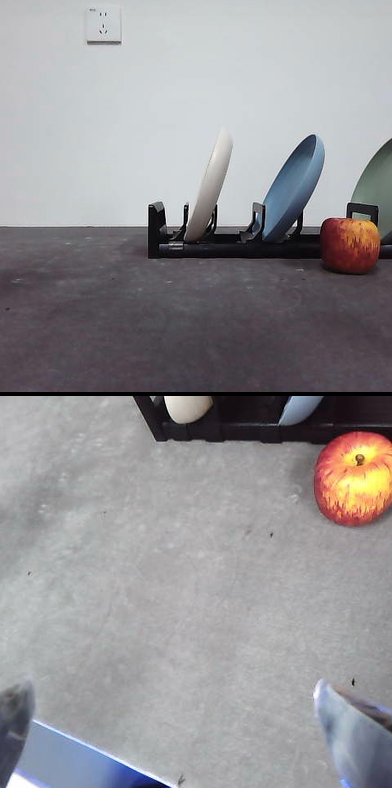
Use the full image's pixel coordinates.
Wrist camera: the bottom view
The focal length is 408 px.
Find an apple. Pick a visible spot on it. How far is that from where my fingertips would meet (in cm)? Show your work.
Where the fingertips would meet: at (178, 691), depth ≈ 13.4 cm
Apple: at (357, 478), depth ≈ 33.7 cm
Forward = object depth − fingertip depth = 33.7 − 13.4 = 20.3 cm
Right of the fingertips ≈ 14.6 cm
Down from the fingertips ≈ -13.6 cm
Straight-line distance = √(forward² + right² + down²) = √(20.3² + 14.6² + (-13.6)²) = 28.5 cm
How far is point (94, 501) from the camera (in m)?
0.538
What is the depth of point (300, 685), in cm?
34.9
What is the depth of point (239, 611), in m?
0.397
